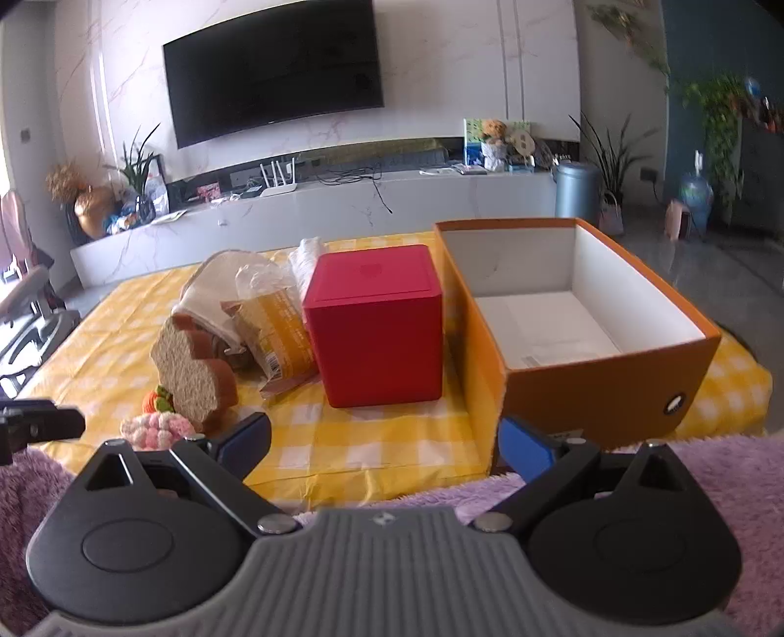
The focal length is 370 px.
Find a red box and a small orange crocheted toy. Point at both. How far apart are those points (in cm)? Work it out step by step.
Red box: pixel (378, 323), depth: about 31.0 cm
Small orange crocheted toy: pixel (157, 400), depth: about 33.0 cm
Difference across the image: about 24.9 cm
Depth difference = 33.0 - 31.0 = 2.0 cm
Straight-line distance = sqrt(difference across the image^2 + depth difference^2) = sqrt(24.9^2 + 2.0^2) = 25.0 cm
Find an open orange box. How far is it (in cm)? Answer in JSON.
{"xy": [588, 387], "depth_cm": 22.6}
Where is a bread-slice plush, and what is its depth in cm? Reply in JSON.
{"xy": [196, 373], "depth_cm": 32.2}
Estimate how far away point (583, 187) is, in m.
1.541
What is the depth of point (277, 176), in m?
1.911
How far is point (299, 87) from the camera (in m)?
1.581
